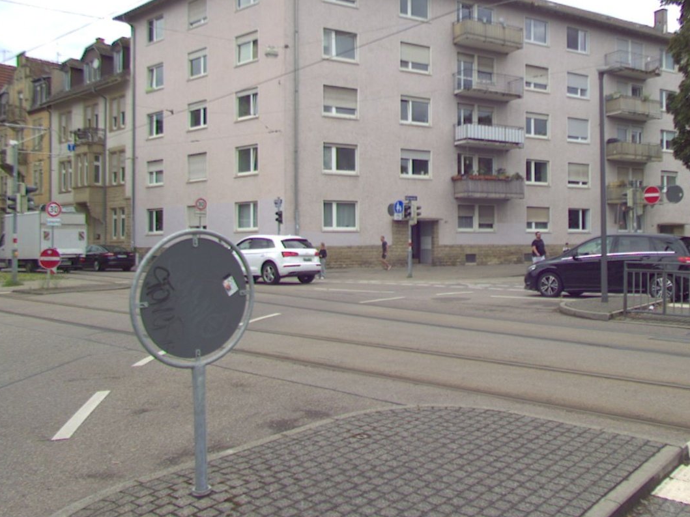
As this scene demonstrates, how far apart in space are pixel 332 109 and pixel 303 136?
2.24 metres

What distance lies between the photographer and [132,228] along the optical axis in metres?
42.6

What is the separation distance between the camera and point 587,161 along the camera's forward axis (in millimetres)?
41104

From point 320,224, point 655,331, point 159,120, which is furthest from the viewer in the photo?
point 159,120

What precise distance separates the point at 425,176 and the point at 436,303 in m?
22.5

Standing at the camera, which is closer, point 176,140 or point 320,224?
point 320,224

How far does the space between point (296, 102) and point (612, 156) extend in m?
21.9

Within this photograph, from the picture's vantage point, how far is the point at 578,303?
42.0 feet

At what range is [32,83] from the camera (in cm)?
5441

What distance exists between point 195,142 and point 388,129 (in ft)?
36.3

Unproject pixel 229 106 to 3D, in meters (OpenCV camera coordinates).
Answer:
(-6.14, -7.94, 35.29)

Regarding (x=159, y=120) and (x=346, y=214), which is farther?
(x=159, y=120)

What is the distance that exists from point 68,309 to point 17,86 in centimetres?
4709

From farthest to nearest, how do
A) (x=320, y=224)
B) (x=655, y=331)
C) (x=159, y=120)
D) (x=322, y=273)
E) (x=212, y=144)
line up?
1. (x=159, y=120)
2. (x=212, y=144)
3. (x=320, y=224)
4. (x=322, y=273)
5. (x=655, y=331)

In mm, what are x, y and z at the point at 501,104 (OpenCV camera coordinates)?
(9440, -9004, 38070)

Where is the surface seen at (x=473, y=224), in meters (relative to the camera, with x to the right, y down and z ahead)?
(7.52, -1.93, 37.34)

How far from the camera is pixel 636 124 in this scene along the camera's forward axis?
4307cm

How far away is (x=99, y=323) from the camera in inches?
503

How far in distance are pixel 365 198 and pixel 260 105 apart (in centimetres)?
708

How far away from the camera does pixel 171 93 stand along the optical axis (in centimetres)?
3938

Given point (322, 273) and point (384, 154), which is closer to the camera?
point (322, 273)

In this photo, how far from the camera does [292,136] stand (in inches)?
1276

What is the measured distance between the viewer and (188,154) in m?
38.1
